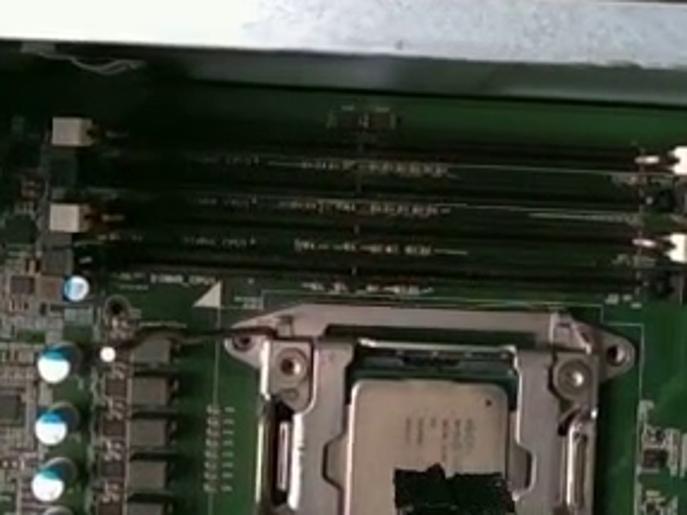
**what is distance of pixel (80,34) to the camera
(a) 1.1 inches
(b) 3.6 inches
(c) 2.0 inches
(d) 0.6 inches**
(b) 3.6 inches

**Given 4 inches, is pixel (99,173) nearer the camera than that?
(a) Yes
(b) No**
(b) No

**What depth would a depth sensor at the camera report for pixel (61,334)?
(a) 9.6 inches
(b) 15.4 inches
(c) 6.0 inches
(d) 24.6 inches**
(a) 9.6 inches

**At what distance from the camera does pixel (250,501) appear?
(a) 9.7 inches
(b) 2.1 inches
(c) 4.5 inches**
(a) 9.7 inches

**Pixel (266,271) is how far from the camera?
(a) 9.5 inches
(b) 19.2 inches**
(a) 9.5 inches

